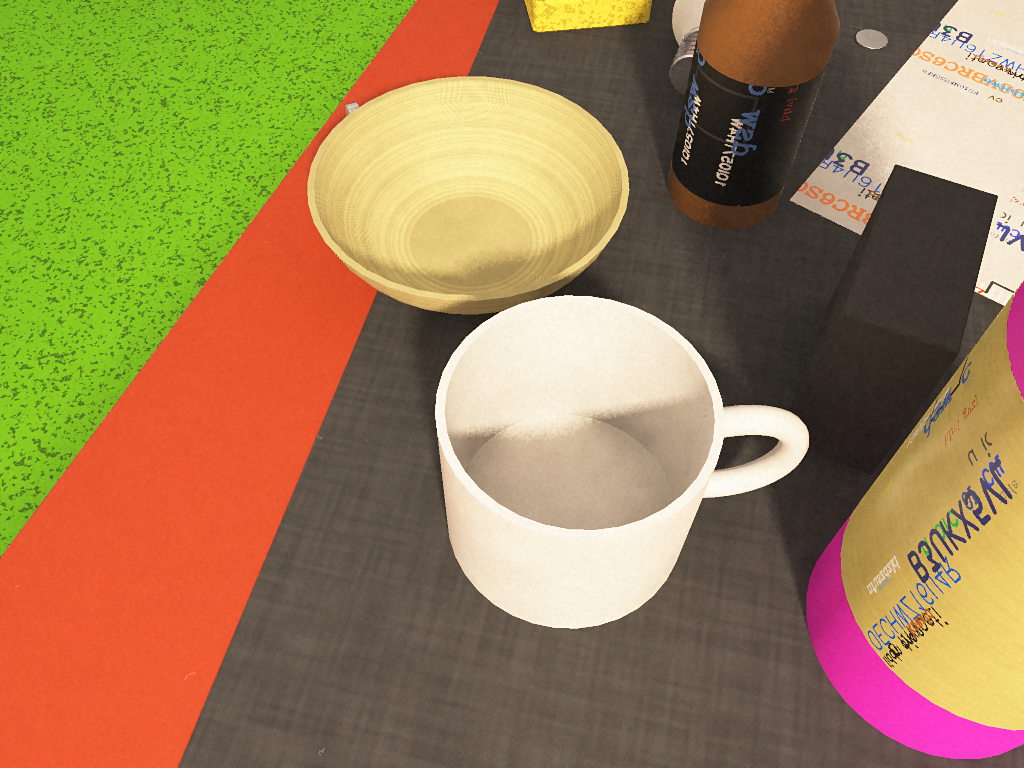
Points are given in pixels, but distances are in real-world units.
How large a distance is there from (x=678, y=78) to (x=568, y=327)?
209 millimetres

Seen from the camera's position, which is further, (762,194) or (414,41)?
(414,41)

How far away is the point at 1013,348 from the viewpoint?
0.191 metres

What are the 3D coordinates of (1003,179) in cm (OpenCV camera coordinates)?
(24.9, -10.4, 44.9)

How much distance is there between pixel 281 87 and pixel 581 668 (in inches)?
74.53

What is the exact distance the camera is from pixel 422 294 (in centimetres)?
34.6

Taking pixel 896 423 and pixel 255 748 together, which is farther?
pixel 896 423

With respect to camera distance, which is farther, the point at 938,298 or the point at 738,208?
the point at 738,208

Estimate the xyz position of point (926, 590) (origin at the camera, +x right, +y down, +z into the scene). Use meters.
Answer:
(0.111, 0.055, 0.237)

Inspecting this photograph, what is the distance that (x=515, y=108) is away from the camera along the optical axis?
42.6 centimetres

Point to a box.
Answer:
[894,317]

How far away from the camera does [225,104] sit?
75.80 inches

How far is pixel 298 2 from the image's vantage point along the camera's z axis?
84.31 inches

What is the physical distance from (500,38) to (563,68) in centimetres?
4.5

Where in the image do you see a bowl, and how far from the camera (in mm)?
(468, 193), 433 mm

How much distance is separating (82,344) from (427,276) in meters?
1.358

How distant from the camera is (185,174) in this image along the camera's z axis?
70.91 inches

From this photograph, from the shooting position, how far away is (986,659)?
232mm

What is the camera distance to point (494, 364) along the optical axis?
31.6 cm
